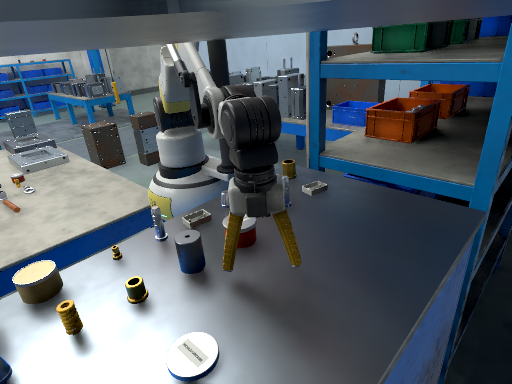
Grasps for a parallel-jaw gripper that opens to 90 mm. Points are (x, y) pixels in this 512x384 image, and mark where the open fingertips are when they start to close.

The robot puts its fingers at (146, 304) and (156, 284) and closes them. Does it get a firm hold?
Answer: No

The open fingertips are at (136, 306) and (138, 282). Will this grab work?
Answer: Yes

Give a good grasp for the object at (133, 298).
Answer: [[141, 304], [148, 283]]

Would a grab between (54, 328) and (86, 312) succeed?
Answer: Yes

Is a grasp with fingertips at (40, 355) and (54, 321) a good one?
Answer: No

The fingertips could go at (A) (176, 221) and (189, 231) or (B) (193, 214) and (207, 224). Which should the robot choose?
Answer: B

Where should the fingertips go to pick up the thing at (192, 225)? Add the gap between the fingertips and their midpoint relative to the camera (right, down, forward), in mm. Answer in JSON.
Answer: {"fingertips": [[180, 224], [214, 218]], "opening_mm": 83, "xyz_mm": [-142, 72, 800]}

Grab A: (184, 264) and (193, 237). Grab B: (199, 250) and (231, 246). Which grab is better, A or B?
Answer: A

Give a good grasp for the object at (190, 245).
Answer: [[171, 254], [208, 246]]

